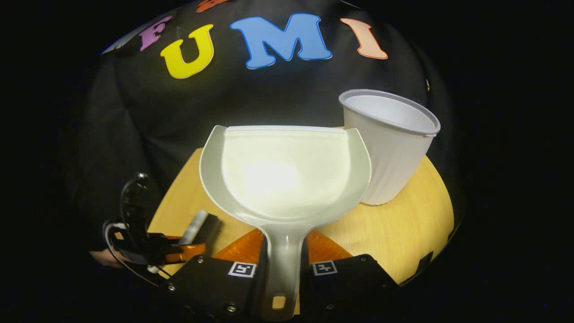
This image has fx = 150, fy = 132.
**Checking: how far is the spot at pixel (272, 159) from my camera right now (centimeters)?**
Somewhere near 18.1 centimeters.

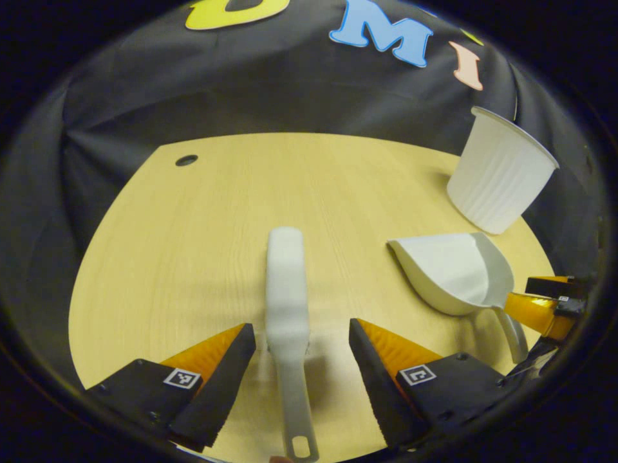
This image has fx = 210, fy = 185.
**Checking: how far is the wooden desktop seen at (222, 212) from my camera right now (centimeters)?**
Somewhere near 32.4 centimeters.

